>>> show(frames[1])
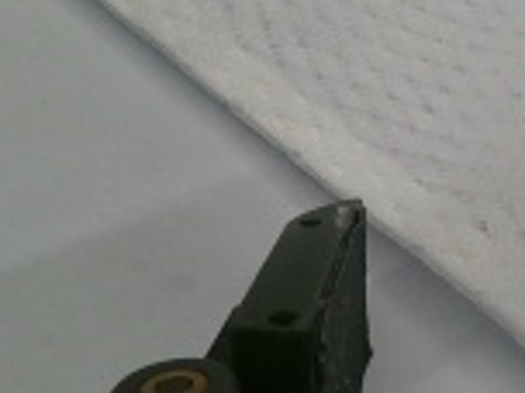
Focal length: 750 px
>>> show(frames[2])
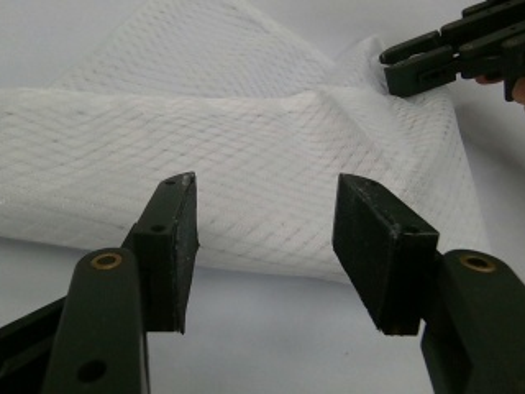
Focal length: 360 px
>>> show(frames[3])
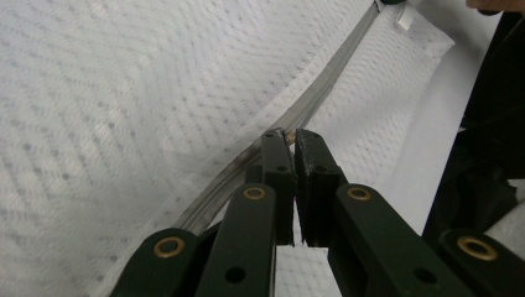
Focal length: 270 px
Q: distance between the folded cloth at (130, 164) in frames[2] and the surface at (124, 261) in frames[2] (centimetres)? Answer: approx 9.8 cm
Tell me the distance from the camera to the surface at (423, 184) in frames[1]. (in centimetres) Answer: About 13.6 cm.
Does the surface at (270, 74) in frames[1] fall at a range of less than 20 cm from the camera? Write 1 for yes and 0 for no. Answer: 1
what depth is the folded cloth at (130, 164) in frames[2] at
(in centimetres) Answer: Roughly 15.8 cm from the viewpoint.
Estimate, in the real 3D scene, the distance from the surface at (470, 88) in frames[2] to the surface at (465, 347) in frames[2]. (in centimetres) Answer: My estimate is 33.4 cm.
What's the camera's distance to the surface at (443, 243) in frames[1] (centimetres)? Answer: It's roughly 13.2 cm from the lens.
